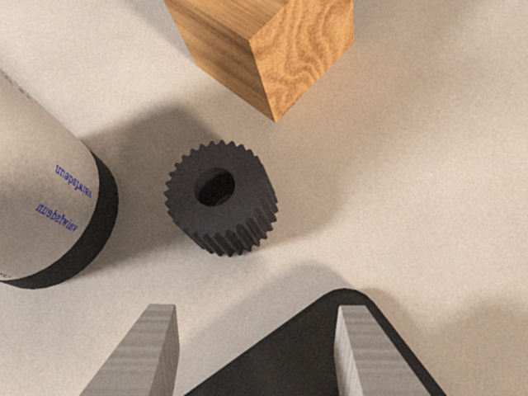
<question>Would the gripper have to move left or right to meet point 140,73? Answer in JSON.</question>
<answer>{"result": "left"}</answer>
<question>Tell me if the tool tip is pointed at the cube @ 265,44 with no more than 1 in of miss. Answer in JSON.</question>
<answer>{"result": false}</answer>
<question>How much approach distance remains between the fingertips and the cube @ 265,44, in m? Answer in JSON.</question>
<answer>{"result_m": 0.061}</answer>
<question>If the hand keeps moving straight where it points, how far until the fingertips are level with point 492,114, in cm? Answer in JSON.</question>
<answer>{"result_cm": 6.8}</answer>
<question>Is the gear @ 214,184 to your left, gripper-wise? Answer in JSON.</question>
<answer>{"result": true}</answer>
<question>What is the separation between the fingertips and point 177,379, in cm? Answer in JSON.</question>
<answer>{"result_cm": 4.6}</answer>
